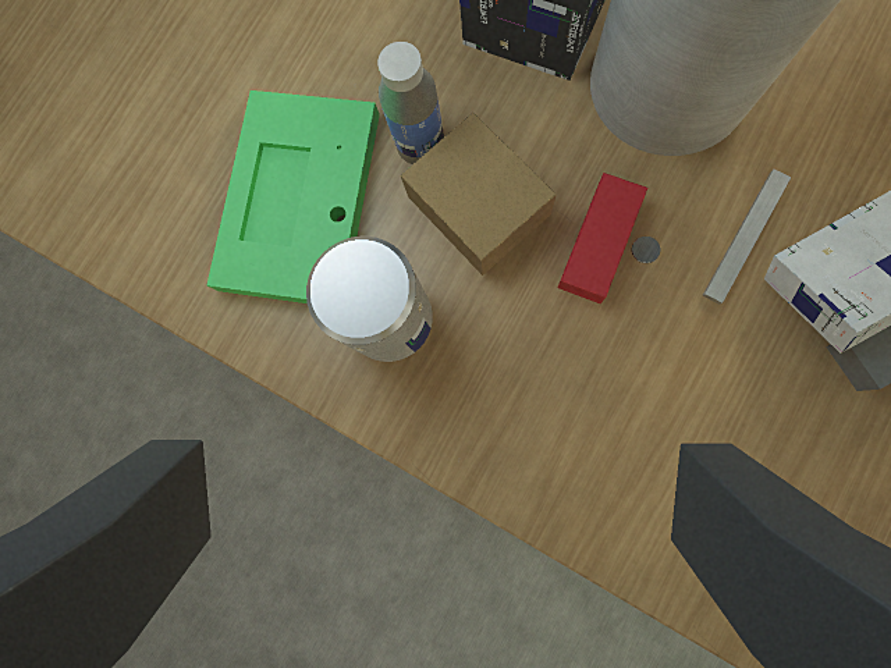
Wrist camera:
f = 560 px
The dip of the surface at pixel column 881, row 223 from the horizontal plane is 21°.
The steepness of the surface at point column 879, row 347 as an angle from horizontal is 0°.
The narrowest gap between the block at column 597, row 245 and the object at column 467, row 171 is 28 millimetres.
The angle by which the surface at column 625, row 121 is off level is 90°.
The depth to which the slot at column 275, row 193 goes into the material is 8 millimetres.
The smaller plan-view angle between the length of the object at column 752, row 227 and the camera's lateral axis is 59°.
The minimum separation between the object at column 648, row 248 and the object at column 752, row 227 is 45 millimetres.
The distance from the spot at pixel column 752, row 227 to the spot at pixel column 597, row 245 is 130 millimetres.
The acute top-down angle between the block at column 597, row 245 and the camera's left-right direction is 67°.
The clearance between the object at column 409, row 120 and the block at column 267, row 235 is 19 millimetres.
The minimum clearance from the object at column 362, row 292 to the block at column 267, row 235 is 4 millimetres.
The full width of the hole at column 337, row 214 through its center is 14 millimetres.
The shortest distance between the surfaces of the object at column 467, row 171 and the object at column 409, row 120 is 10 millimetres.
